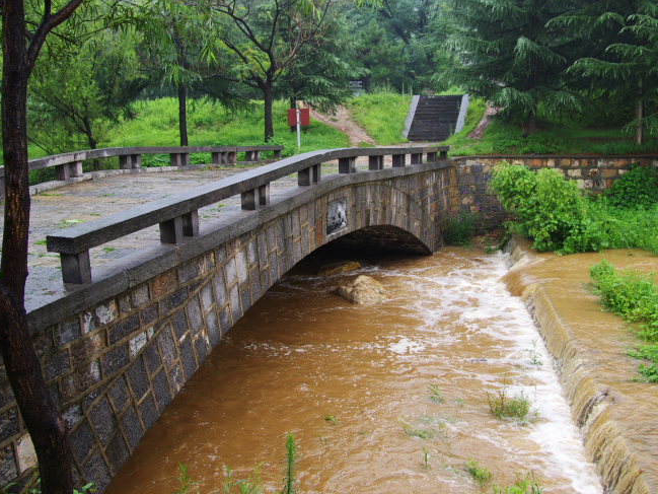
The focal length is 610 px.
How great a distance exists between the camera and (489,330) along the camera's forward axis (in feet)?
31.0

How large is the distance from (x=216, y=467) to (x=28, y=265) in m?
2.57

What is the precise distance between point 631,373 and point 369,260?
28.9 feet

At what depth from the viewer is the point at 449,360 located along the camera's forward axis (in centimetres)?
838

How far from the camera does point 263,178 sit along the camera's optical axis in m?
6.65

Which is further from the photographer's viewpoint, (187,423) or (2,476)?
(187,423)

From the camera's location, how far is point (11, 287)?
274 cm

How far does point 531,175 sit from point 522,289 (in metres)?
3.92

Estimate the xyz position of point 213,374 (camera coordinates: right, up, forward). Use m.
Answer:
(-1.53, -1.69, 8.12)

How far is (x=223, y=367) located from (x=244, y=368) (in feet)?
1.00

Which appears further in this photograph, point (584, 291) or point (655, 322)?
point (584, 291)

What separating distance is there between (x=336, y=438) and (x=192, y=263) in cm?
243

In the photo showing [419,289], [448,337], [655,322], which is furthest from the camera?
[419,289]

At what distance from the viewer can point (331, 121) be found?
28921 millimetres

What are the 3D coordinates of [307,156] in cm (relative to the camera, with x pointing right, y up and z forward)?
(-28, 119, 793)

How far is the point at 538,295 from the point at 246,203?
559 centimetres

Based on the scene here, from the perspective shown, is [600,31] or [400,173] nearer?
[400,173]

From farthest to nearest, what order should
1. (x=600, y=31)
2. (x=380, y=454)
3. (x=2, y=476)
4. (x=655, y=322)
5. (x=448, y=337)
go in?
(x=600, y=31) > (x=448, y=337) > (x=655, y=322) > (x=380, y=454) > (x=2, y=476)

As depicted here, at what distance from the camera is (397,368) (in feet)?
26.8

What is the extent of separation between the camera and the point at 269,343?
9235 mm

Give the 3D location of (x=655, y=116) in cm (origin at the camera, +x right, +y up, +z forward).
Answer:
(892, 358, 1633)

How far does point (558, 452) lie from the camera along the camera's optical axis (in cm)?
597

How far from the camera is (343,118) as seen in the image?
29.9 meters
